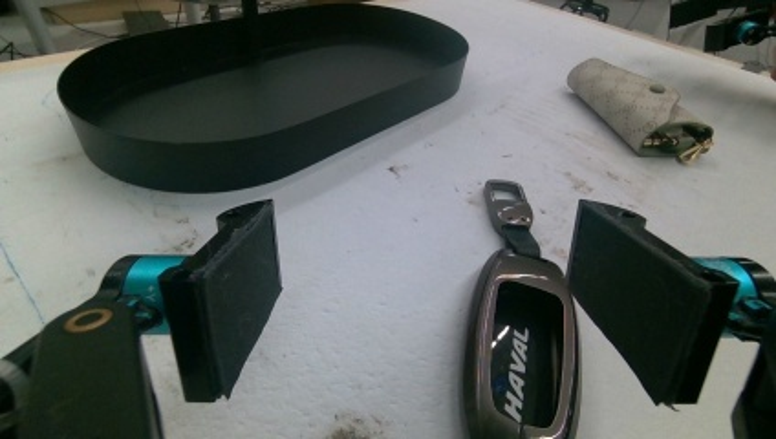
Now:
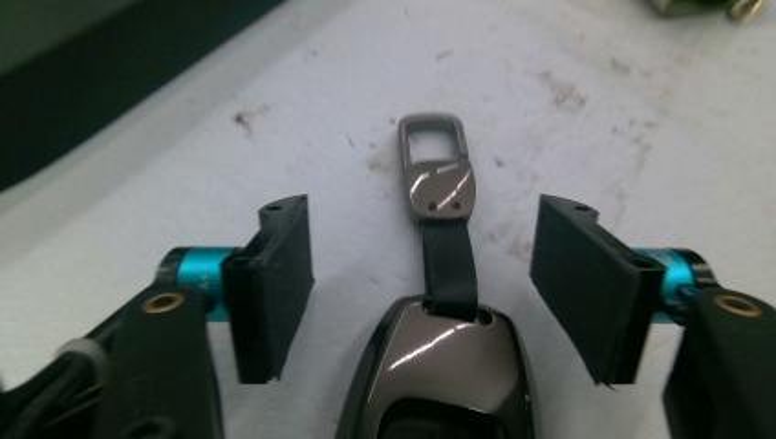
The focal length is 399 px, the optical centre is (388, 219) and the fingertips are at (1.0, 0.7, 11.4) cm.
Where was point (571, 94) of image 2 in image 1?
[584, 185]
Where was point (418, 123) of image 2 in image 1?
[496, 184]
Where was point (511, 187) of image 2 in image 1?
[550, 223]
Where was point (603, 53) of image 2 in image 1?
[602, 168]
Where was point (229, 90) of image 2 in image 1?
[384, 155]
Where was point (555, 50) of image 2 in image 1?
[573, 162]
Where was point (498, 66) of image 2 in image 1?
[539, 166]
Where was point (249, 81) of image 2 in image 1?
[395, 152]
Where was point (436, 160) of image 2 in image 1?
[510, 200]
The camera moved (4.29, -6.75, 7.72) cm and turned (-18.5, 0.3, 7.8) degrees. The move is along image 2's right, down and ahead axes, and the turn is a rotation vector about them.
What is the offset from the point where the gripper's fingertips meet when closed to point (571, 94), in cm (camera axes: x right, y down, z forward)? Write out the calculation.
Same point in image 1: (584, 185)
Lens distortion: small
Without the rotation = (584, 185) rotated by (18.5, -0.3, -7.8) degrees = (584, 17)
Disparity in y = 17 - 94 = -77 px
Pixels from centre = 17 - 219 = -202 px
Depth = (focal length · move down - pixels from centre · move ahead) / disparity = (399 · (-6.75) - (-202) · 7.72) / (-77) = (-2693.25 - (-1559.44)) / (-77) = -1133.81 / (-77) = 14.7 cm
Right of the camera = (x - centre x) · depth / focal length = (571 - 388) · 14.7 / 399 = 6.7 cm
Down from the camera = (y - centre y) · depth / focal length = (94 - 219) · 14.7 / 399 = -4.6 cm
From the fingertips = (right, down, depth) - fingertips = (6.7, -4.6, 14.7) - (1.0, 0.7, 11.4) = (5.7, -5.3, 3.3) cm
Between the fingers? no
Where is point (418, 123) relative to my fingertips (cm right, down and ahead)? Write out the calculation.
Same point in image 1: (496, 184)
Lens distortion: small
Without the rotation = (496, 184) rotated by (18.5, -0.3, -7.8) degrees = (488, 30)
Disparity in y = 30 - 123 = -93 px
Pixels from centre = 30 - 219 = -189 px
Depth = (focal length · move down - pixels from centre · move ahead) / disparity = (399 · (-6.75) - (-189) · 7.72) / (-93) = (-2693.25 - (-1459.08)) / (-93) = -1234.17 / (-93) = 13.3 cm
Right of the camera = (x - centre x) · depth / focal length = (418 - 388) · 13.3 / 399 = 1.0 cm
Down from the camera = (y - centre y) · depth / focal length = (123 - 219) · 13.3 / 399 = -3.2 cm
From the fingertips = (right, down, depth) - fingertips = (1.0, -3.2, 13.3) - (1.0, 0.7, 11.4) = (0.0, -3.9, 1.9) cm
Between the fingers? no
